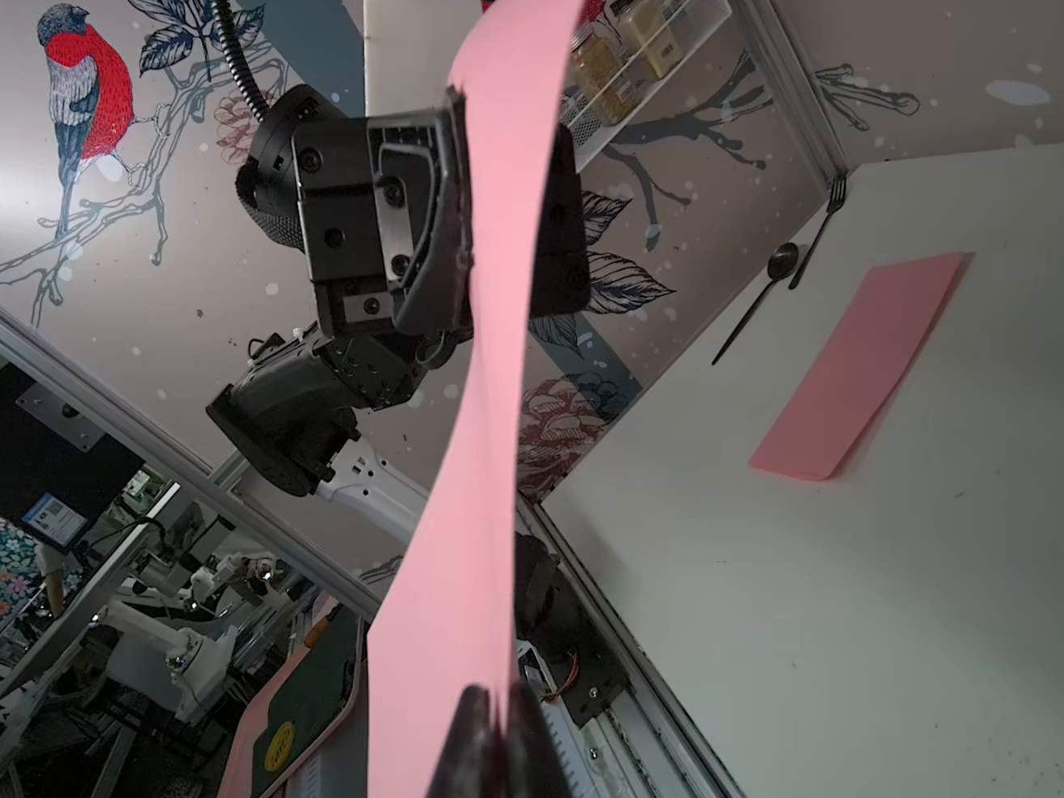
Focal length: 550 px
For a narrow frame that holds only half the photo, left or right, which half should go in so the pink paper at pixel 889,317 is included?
right
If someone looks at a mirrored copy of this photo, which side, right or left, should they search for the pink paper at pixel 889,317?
left
